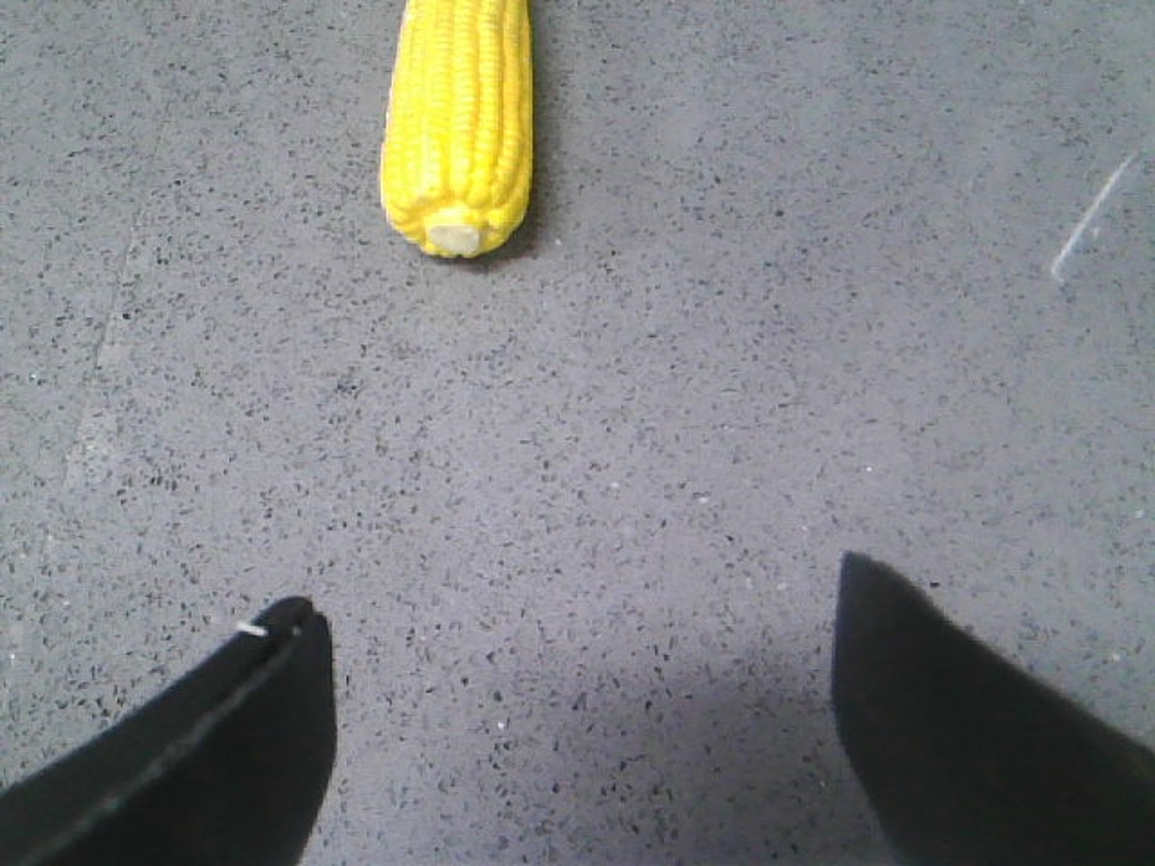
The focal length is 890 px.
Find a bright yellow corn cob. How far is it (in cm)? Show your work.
Position in the image: (459, 127)
Edge pixels: (387, 128), (531, 128)
Span in pixels = 531 - 387 = 144 px
Actual span ~ 4.9 cm
Depth = focal length * actual span / span in pixels = 890 * 4.9 / 144 = 30.3 cm
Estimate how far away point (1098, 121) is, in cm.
35.7
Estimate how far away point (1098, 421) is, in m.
0.292
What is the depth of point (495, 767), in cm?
24.1
